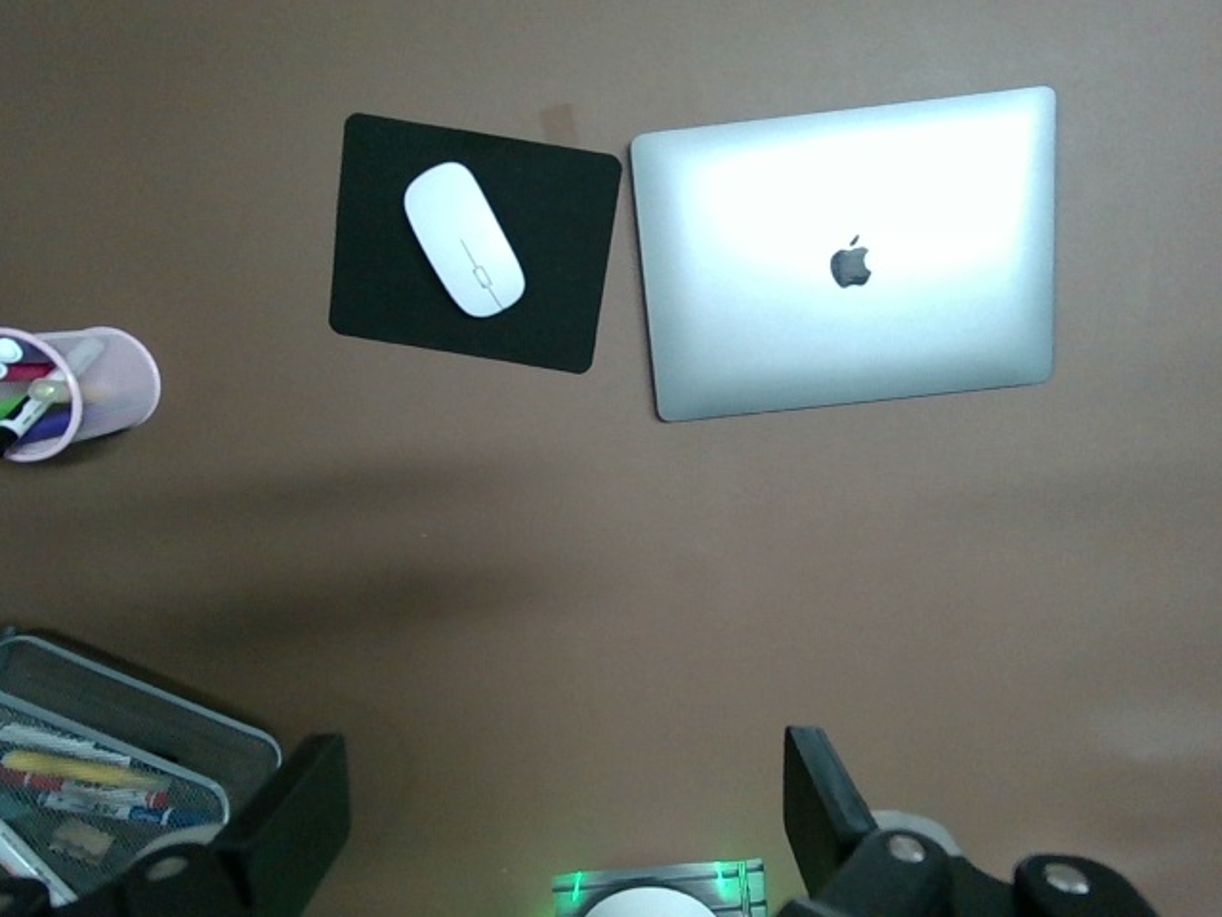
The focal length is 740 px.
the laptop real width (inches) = 8.3
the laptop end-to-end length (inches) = 11.9
